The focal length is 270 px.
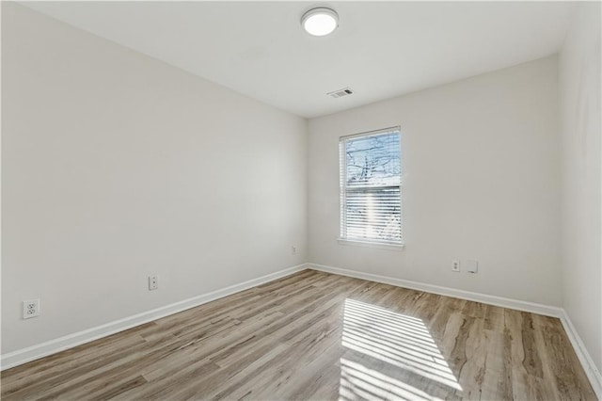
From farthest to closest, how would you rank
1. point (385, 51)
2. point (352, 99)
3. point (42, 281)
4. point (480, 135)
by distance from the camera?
point (352, 99), point (480, 135), point (385, 51), point (42, 281)

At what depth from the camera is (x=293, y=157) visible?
14.0 feet

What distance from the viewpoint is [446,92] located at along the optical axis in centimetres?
320

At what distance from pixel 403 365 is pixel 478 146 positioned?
2.41 metres

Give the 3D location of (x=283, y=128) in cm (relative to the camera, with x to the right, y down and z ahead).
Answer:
(-26, -109, 411)

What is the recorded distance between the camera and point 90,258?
2.20 meters

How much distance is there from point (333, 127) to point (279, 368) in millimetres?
3388

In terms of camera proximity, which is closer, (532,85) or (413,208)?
(532,85)

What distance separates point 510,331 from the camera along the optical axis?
7.47ft

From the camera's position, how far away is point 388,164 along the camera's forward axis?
371 centimetres

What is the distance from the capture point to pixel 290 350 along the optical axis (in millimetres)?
2018

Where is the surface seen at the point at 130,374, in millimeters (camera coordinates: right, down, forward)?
(-1103, 1121, 1754)

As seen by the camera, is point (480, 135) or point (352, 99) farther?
point (352, 99)

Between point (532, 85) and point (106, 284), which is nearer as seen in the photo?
point (106, 284)

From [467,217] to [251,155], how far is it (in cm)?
270

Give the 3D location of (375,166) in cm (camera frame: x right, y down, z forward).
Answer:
(106, -49, 384)

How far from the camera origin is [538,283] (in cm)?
266

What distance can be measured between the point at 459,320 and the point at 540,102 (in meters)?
2.25

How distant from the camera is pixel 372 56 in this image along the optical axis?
262cm

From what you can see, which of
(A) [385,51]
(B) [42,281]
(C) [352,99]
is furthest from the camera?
(C) [352,99]

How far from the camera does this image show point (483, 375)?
67.1 inches

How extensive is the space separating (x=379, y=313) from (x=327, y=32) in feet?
8.48

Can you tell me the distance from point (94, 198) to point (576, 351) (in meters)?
3.83
